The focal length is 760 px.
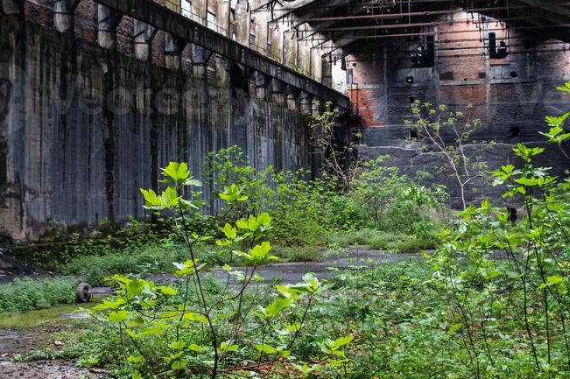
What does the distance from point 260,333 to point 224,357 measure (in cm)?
50

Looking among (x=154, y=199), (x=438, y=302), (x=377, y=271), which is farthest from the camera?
(x=377, y=271)

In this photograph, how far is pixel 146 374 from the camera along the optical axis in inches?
201

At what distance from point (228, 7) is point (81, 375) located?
788 inches

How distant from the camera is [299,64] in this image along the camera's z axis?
29334 mm

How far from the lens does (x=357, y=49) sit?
3140cm

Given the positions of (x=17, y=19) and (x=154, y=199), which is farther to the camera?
(x=17, y=19)

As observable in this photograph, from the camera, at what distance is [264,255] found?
3231 millimetres

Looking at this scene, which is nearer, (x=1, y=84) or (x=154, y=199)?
(x=154, y=199)

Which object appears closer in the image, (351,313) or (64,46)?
(351,313)

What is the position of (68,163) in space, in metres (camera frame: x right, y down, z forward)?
(-4.09, -0.51, 14.48)

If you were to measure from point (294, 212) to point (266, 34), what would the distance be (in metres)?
12.7

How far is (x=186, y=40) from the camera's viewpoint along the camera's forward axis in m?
18.6

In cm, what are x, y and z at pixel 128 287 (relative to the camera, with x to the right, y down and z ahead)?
(-62, 38, 308)

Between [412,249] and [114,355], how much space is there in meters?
9.27

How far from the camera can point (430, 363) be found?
4531 millimetres

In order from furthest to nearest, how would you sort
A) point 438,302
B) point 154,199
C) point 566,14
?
point 566,14, point 438,302, point 154,199

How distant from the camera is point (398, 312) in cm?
693

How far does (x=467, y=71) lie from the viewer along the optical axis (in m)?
29.6

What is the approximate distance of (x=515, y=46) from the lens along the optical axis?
2901 cm

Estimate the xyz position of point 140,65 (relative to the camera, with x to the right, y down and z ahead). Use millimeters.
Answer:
(-3254, -2814, 17067)

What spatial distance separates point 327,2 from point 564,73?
30.4 ft

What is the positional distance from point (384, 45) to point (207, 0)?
34.5ft
